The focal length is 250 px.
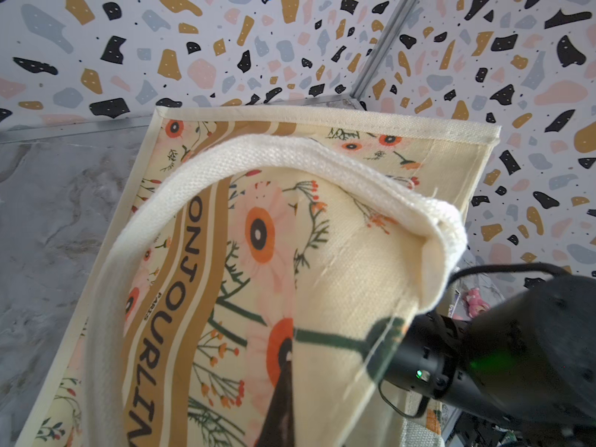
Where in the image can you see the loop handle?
[221, 155]

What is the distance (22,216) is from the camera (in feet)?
1.124

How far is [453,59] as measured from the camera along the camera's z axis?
622mm

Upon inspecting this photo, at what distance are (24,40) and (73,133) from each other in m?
0.117

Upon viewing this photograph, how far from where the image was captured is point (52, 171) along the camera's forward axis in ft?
1.250

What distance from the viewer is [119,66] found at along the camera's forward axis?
1.385ft

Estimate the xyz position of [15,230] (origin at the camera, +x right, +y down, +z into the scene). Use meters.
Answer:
(-0.365, 0.008, 0.333)

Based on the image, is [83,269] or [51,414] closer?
[51,414]

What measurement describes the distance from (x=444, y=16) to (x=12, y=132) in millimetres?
876

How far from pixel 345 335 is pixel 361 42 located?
79.2 centimetres

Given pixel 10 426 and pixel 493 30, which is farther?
pixel 493 30

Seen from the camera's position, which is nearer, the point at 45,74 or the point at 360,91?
the point at 45,74

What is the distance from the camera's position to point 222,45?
1.599 ft

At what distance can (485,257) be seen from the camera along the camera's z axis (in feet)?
2.324

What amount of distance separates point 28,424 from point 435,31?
95.2 cm

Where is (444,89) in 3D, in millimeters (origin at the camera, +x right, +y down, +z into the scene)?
(383, -324, 655)

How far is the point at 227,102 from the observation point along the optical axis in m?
0.592

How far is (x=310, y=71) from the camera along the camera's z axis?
661 mm
